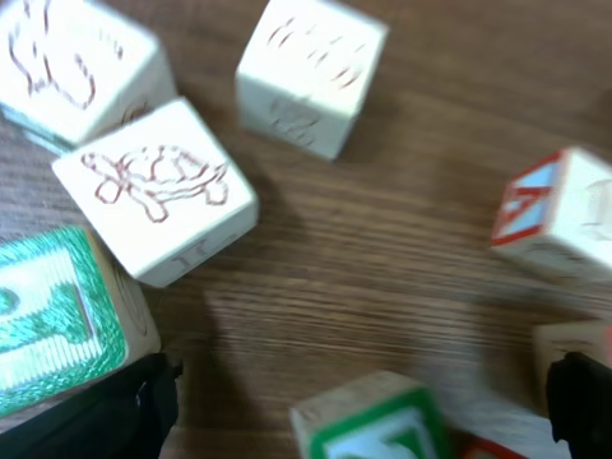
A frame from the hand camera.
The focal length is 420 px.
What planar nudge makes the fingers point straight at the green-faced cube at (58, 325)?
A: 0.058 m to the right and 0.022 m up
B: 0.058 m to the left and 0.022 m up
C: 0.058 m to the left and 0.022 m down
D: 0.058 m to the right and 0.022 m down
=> B
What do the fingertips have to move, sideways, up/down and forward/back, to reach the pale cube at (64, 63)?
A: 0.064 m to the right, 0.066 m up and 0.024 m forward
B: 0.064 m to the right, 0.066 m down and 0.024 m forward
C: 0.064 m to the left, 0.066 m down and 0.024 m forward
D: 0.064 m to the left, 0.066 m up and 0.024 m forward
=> D
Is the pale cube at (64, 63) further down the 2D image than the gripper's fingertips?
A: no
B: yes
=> A
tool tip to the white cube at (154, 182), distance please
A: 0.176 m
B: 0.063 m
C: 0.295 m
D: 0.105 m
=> B
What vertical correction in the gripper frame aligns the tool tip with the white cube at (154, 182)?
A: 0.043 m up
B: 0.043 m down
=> A
